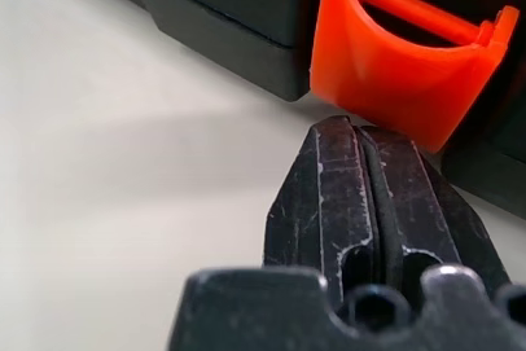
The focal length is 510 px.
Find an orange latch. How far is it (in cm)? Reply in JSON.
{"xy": [408, 66], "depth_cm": 7.2}
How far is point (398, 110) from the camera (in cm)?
8.0
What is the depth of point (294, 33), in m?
0.089
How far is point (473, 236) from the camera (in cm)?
6.4
